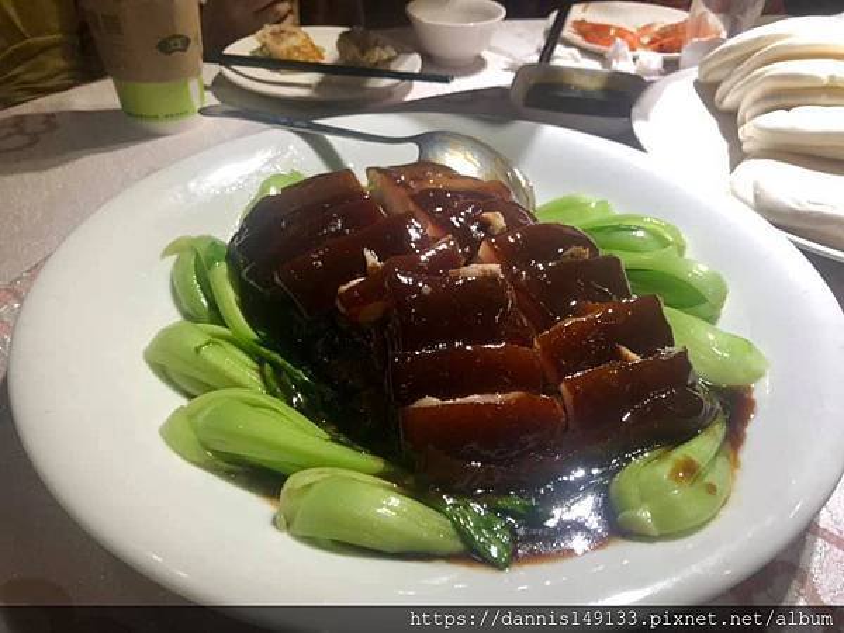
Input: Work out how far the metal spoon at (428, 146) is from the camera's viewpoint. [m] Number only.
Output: 0.719
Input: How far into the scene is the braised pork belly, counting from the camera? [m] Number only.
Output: 0.563
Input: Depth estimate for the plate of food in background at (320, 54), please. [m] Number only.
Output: 0.937
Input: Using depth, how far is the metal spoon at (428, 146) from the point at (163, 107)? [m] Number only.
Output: 0.223
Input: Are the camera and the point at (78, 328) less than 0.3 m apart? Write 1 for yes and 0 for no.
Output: 0
